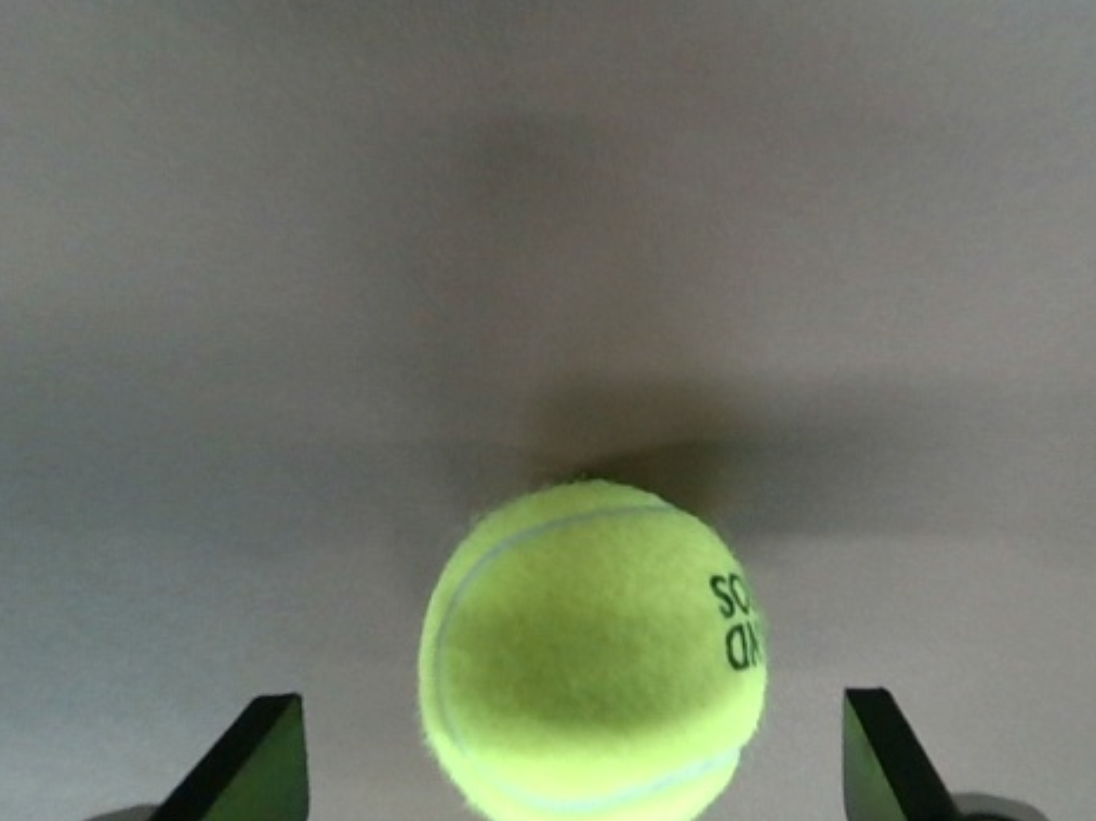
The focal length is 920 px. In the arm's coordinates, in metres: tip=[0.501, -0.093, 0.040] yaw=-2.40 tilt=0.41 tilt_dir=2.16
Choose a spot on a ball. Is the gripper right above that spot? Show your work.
Ball: at (595, 666)
Spot straight below the gripper: (575, 706)
Gap right in the image ≈ 0.004 m
Gap up in the image ≈ 0.016 m
Image right, in the arm's axes = (cos(yaw), sin(yaw)) = (cos(-2.40), sin(-2.40)) = (-0.737, -0.675)
Image up, in the arm's axes = (-sin(yaw), cos(yaw)) = (0.675, -0.737)
Move = gap right × image right + gap up × image up = 0.004 × (-0.737, -0.675) + 0.016 × (0.675, -0.737) = (0.008, -0.014) m
Target = tip + move = (0.501, -0.093) + (0.008, -0.014) = (0.509, -0.107) m
Distance to move = √(0.008² + (-0.014)²) = 0.016 m
Lined up (within 0.02 m)? 0.016 < 0.02, so yes
